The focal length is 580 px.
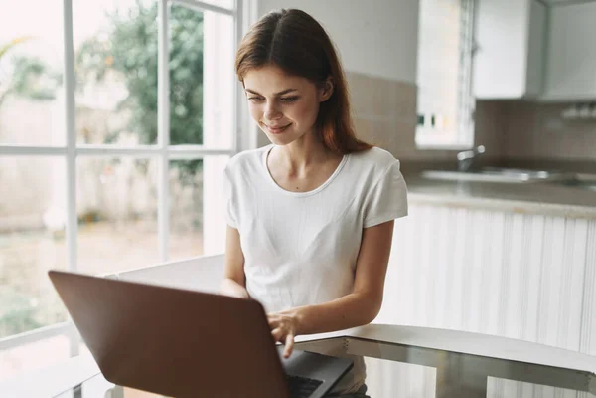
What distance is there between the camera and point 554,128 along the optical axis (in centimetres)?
382

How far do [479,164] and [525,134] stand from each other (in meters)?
0.49

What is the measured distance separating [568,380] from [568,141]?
3.33 meters

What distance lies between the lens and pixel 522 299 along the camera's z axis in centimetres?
192

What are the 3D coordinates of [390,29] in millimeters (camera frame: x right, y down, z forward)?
(424, -773, 2639)

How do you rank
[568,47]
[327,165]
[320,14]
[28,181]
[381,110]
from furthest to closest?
[568,47], [381,110], [320,14], [28,181], [327,165]

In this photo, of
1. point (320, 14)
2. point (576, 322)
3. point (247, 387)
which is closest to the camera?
point (247, 387)

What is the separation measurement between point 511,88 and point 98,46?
7.79ft

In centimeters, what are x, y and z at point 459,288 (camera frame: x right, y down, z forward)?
(57, 31, 203)

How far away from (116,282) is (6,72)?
3.42ft

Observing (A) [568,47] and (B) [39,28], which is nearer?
(B) [39,28]

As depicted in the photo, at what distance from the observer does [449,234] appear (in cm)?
204

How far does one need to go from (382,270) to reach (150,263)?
3.18 feet

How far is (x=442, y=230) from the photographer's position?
2051 millimetres

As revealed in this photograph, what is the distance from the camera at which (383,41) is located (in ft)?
8.51

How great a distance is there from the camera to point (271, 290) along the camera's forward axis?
1.18 meters

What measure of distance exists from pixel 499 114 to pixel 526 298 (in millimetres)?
2334

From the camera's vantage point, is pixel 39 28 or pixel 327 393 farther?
pixel 39 28

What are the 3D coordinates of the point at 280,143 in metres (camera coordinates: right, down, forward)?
(-0.03, -0.10, 1.07)

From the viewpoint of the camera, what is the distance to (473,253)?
199 cm

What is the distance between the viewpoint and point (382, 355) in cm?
90

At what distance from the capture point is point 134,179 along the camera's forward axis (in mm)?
1802
